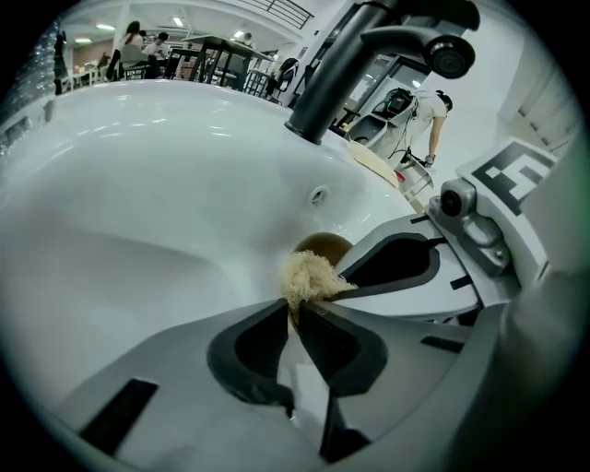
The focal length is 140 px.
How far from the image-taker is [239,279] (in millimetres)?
118

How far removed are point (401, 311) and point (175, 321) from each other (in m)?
0.16

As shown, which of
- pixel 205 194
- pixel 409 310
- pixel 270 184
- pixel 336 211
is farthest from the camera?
pixel 336 211

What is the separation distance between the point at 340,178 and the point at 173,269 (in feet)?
0.59

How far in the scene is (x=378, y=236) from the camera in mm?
114

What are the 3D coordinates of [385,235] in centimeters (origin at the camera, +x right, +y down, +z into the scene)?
(8.2, 0.2, 10.9)

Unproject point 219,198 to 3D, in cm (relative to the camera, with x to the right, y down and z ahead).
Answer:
(-5.1, -2.4, 8.9)

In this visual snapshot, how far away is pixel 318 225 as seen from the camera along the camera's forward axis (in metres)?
0.16

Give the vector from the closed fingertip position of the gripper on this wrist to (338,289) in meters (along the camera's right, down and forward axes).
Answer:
(0.031, -0.005, 0.003)

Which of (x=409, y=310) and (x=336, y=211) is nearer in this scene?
(x=409, y=310)

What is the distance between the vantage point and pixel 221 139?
7.7 cm

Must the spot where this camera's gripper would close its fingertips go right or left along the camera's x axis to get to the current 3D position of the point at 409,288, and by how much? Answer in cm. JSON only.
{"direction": "right", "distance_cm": 6.4}

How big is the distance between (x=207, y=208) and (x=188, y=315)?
0.287ft

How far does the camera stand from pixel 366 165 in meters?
0.21

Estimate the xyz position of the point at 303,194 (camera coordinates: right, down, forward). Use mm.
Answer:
(10, -36, 127)

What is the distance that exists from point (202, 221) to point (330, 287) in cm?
11.3

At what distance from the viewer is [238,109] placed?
93 millimetres

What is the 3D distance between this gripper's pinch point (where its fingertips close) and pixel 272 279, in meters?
0.04

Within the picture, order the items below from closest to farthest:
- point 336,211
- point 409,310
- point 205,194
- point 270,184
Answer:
point 409,310 → point 205,194 → point 270,184 → point 336,211

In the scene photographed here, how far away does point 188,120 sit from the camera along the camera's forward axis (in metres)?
0.06

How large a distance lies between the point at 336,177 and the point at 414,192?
2004 mm

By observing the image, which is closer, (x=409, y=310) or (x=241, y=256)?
(x=409, y=310)

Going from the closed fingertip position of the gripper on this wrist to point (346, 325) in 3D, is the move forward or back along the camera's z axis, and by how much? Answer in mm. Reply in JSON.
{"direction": "back", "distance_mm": 52}

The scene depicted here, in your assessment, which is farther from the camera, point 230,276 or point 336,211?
point 336,211

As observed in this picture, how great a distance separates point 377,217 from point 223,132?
8.99 inches

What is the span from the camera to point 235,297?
11.2cm

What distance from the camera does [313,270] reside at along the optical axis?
0.373ft
